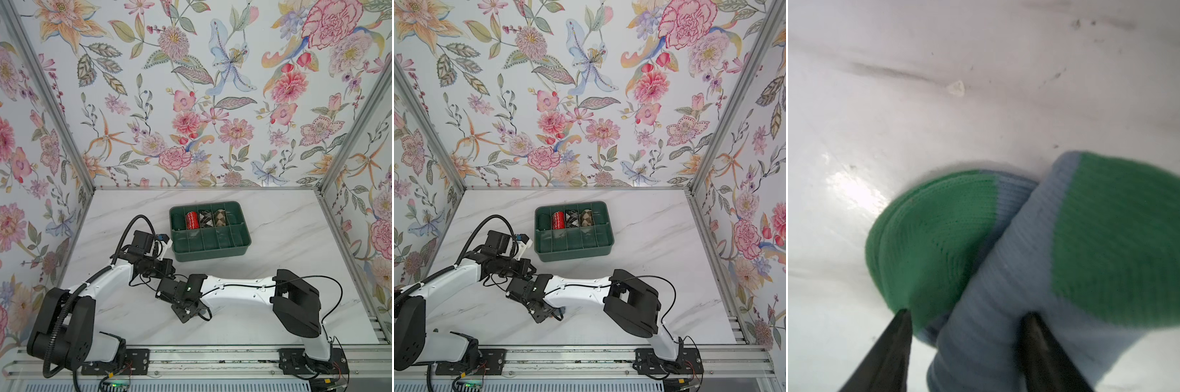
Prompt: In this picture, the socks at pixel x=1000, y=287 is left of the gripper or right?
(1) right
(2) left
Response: 1

